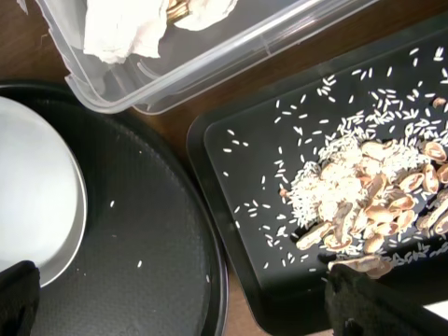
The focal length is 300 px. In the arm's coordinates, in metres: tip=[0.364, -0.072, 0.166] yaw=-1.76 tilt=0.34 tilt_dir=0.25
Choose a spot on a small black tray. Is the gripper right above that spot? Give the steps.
Small black tray: at (436, 279)
Where the gripper would land: (210, 184)
Gap right in the image: about 0.177 m
Gap up in the image: about -0.067 m
Image right, in the arm's axes = (cos(yaw), sin(yaw)) = (cos(-1.76), sin(-1.76)) = (-0.188, -0.982)
Image up, in the arm's axes = (-sin(yaw), cos(yaw)) = (0.982, -0.188)
Move = gap right * image right + gap up * image up = 0.177 * (-0.188, -0.982) + (-0.067) * (0.982, -0.188) = (-0.099, -0.161) m
New position = tip + move = (0.364, -0.072) + (-0.099, -0.161) = (0.265, -0.233) m
Length of the move = sqrt((-0.099)^2 + (-0.161)^2) = 0.189 m
Lined up (within 0.02 m)? 0.189 >= 0.02, so no
